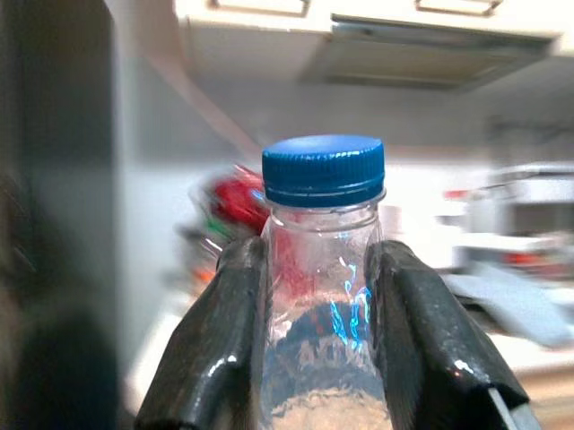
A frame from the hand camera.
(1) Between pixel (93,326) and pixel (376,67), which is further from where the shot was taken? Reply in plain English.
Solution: Of pixel (376,67) and pixel (93,326), the one with the larger depth is pixel (376,67).
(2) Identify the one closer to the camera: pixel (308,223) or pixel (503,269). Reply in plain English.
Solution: Between pixel (308,223) and pixel (503,269), the one closer to the camera is pixel (308,223).
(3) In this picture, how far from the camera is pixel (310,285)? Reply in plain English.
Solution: The camera is separated from pixel (310,285) by 3.5 in.
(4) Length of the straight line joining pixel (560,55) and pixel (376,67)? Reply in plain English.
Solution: Taking depth into account, pixel (560,55) and pixel (376,67) are 17.5 in apart.
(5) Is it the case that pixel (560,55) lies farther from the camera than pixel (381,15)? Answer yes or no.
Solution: yes
